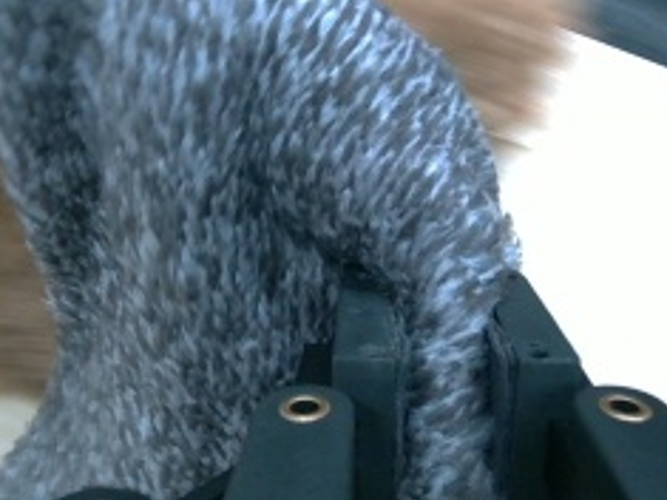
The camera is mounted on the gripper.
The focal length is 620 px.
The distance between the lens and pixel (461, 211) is 3.4 inches.
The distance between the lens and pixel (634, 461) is 2.4 inches.
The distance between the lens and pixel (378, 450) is 3.1 inches.
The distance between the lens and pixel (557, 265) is 9.9 inches.
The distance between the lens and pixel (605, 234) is 10.4 inches.
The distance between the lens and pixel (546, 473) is 3.0 inches.
